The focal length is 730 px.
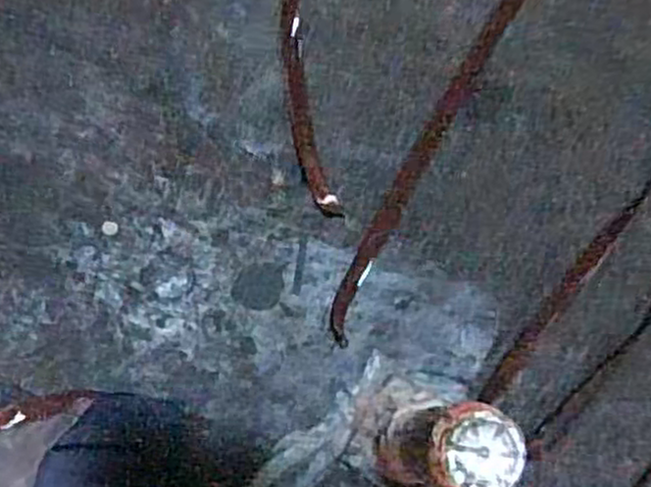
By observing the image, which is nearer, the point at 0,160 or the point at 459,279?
the point at 0,160

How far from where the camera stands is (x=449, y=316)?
584mm

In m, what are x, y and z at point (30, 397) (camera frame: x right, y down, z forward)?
(-0.216, 0.112, 0.508)

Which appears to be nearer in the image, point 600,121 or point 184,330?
point 184,330

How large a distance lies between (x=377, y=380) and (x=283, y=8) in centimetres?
30.5

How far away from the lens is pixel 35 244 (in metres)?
0.526

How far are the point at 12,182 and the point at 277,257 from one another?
0.676ft

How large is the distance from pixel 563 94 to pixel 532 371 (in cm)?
22.3

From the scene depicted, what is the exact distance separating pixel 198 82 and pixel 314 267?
6.74 inches

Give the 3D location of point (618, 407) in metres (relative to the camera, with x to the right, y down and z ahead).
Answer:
(0.227, 0.130, 0.596)

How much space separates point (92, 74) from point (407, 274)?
0.948 feet

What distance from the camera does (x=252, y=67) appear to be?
0.595 metres

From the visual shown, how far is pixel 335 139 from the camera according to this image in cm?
59.4

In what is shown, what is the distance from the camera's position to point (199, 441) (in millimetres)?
538

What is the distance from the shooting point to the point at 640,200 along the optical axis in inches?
24.11

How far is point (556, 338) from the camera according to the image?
1.958 ft

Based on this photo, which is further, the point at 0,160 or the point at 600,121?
the point at 600,121

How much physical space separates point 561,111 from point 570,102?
10 mm

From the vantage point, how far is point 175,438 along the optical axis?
0.533 meters

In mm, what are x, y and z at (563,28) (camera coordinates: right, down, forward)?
(188, -171, 639)

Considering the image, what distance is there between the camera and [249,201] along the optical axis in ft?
1.864
